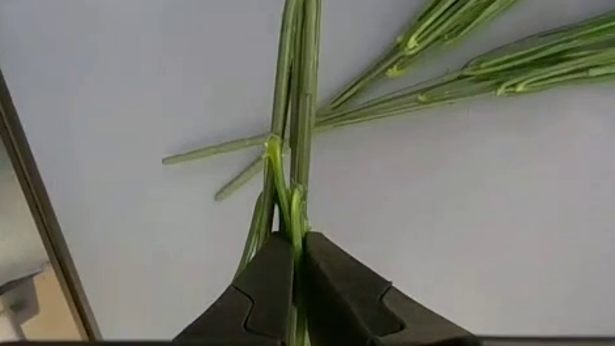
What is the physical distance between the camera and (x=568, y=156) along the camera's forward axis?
0.22 m

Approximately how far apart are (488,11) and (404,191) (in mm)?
95

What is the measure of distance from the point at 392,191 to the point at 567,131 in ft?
0.28

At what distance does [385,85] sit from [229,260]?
5.46 inches

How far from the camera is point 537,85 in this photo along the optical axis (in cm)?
20.2

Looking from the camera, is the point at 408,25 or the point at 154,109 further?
the point at 154,109

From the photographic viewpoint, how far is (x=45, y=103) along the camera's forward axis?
26.7 centimetres

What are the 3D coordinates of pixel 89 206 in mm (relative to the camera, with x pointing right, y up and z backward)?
(-149, -23, -275)

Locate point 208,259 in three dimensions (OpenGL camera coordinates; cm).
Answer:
(-6.4, -5.5, -26.4)

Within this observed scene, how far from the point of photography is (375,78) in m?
0.23

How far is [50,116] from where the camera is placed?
268 mm

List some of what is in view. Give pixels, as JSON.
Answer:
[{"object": "stem", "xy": [299, 107]}]

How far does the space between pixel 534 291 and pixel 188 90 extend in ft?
0.72

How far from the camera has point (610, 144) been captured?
0.21m

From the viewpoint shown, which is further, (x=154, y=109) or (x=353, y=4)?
(x=154, y=109)

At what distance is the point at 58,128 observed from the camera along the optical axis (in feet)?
0.88

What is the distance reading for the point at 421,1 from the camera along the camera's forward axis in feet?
0.72
